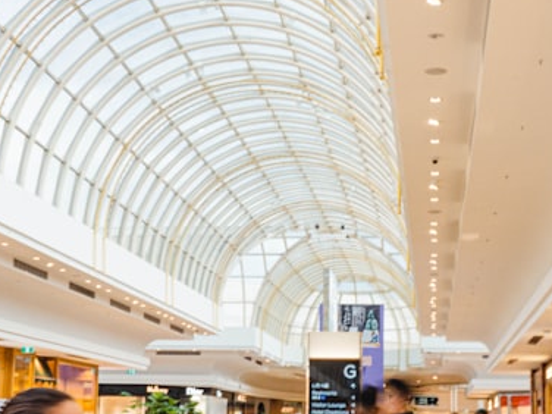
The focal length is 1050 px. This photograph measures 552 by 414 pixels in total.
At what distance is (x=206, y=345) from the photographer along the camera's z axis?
47.0 metres

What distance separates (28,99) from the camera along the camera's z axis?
1003 inches

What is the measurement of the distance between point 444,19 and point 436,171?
20.7 ft

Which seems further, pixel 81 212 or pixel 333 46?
pixel 81 212

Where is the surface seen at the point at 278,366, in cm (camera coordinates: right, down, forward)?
(12, 869, 5693)

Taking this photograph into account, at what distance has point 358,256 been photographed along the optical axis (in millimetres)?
60312

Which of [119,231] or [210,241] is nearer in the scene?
[119,231]

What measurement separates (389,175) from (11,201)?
48.6 feet

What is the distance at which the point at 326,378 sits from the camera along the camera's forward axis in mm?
20230

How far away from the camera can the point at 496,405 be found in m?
63.0

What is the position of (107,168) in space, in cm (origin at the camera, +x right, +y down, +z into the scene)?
(-496, -114, 3109)

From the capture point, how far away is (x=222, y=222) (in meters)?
45.3

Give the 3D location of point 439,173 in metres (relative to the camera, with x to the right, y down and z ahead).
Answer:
(2.52, -0.50, 16.23)

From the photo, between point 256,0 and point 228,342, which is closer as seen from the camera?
point 256,0

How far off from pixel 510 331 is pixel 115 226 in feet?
42.9

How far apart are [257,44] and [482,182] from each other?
48.4 feet

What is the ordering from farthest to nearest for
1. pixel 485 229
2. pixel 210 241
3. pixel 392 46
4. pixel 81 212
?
pixel 210 241 > pixel 81 212 > pixel 485 229 > pixel 392 46

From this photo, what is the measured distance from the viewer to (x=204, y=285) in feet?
154

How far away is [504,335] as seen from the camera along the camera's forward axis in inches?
1362

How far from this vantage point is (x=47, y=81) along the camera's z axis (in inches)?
1016

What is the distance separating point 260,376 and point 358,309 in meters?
22.9

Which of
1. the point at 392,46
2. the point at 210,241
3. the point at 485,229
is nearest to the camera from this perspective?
the point at 392,46

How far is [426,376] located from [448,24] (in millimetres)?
59844
